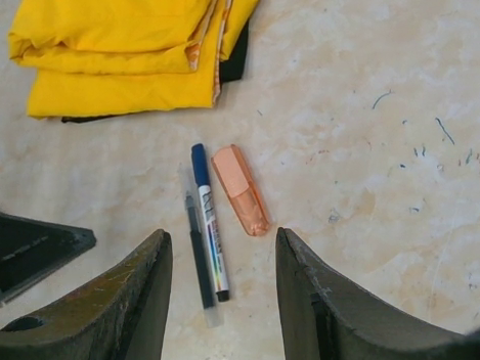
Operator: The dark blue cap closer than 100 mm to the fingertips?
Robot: nope
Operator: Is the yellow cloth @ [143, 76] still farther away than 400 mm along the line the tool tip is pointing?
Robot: nope
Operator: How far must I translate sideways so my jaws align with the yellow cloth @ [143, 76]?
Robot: 85 mm to the left to line up with the yellow cloth @ [143, 76].
